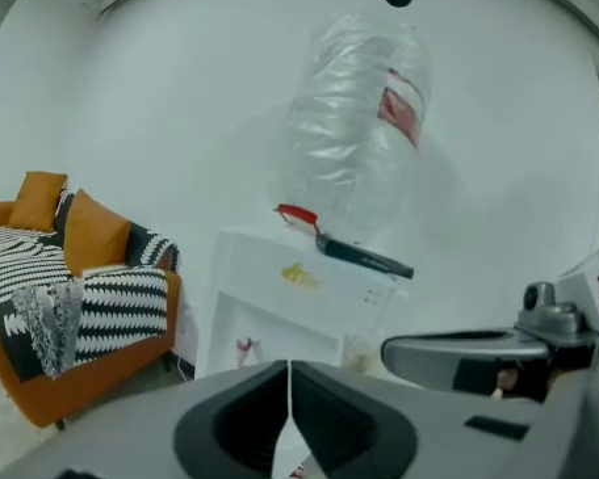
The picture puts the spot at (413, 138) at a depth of 29.2 centimetres.
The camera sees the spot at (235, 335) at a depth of 32.7 centimetres.
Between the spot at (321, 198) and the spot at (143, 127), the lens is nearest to the spot at (321, 198).
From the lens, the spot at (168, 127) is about 69.6 centimetres away.
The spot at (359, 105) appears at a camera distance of 26.4 centimetres.
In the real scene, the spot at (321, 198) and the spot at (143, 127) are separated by 99.4 centimetres, point to point.
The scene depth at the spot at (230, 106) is 62.9 centimetres.
